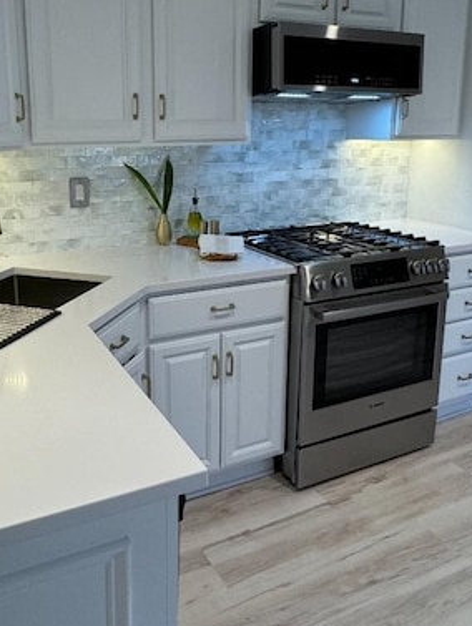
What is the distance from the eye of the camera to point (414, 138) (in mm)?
2810

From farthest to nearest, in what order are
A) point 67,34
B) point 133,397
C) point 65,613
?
point 67,34
point 133,397
point 65,613

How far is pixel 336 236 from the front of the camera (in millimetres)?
2708

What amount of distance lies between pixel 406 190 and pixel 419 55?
2.84ft

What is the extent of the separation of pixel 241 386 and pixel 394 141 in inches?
62.3

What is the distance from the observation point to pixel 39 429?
3.48 ft

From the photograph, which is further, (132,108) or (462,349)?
(462,349)

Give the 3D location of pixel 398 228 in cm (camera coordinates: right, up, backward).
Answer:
(83, 46, -314)

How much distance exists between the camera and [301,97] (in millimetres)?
2535

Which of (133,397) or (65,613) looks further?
(133,397)

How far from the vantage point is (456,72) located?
2843 mm

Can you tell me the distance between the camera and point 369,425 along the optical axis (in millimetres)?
2615

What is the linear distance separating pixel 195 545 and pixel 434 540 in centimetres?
83

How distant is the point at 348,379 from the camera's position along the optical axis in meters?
2.50

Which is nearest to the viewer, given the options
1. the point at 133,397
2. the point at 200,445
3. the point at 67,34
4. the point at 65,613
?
the point at 65,613

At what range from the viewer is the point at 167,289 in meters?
2.03

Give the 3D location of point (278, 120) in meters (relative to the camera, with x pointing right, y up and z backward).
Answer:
(0.19, 0.91, -2.71)

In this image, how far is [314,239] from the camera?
8.61 ft

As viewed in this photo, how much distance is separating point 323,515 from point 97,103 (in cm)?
173

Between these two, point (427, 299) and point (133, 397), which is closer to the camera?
point (133, 397)

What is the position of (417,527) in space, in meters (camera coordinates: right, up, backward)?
(0.64, -0.75, -2.32)

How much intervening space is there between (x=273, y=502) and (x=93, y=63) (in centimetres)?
179

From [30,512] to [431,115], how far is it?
2618 mm
